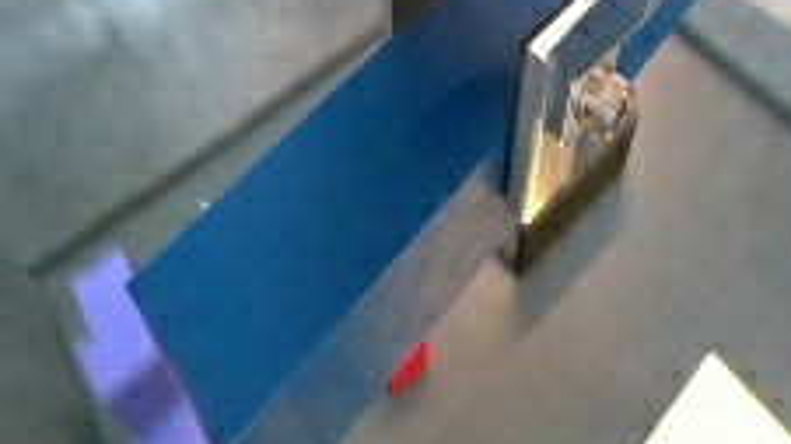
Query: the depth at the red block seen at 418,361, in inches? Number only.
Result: 14.4
